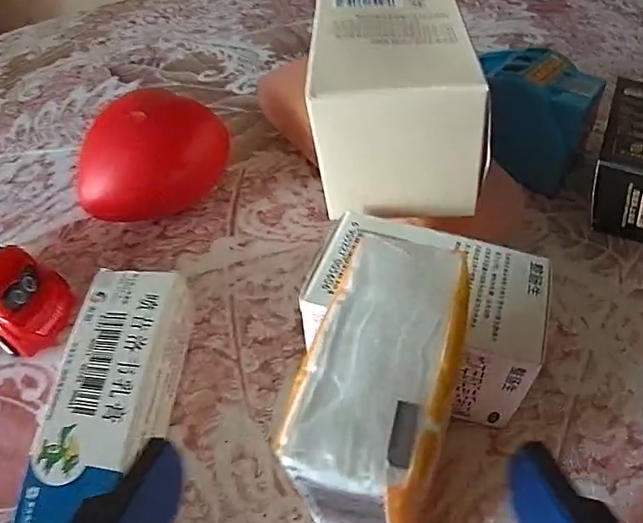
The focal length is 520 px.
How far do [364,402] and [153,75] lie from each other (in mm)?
305

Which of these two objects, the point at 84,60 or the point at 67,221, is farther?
the point at 84,60

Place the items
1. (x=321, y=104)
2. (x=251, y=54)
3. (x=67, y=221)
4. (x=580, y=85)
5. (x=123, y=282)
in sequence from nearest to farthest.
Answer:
(x=321, y=104), (x=123, y=282), (x=580, y=85), (x=67, y=221), (x=251, y=54)

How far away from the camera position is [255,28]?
36.3 centimetres

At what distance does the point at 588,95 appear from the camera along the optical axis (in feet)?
0.655

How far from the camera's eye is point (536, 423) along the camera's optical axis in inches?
5.87

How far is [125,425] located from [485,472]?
0.345 ft

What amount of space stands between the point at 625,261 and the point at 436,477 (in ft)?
0.406

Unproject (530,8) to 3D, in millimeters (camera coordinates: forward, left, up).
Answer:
(389, -177, 224)

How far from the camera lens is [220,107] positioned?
28.3cm

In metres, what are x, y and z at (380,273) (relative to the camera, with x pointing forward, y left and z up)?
(0.100, -0.011, -0.002)

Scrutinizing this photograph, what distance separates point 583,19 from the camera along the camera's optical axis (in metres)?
0.378

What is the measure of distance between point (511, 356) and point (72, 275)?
174 millimetres

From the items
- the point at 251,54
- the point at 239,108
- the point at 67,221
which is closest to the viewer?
the point at 67,221

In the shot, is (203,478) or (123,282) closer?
(203,478)

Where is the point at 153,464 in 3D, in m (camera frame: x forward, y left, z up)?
(0.094, 0.034, -0.039)

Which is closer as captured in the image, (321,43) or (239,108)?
(321,43)

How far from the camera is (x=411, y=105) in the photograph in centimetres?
13.4

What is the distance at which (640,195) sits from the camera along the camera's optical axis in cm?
18.2

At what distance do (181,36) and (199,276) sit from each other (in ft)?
0.817

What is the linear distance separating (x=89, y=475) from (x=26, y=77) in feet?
1.160

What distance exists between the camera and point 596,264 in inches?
7.52

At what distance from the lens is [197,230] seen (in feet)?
0.711
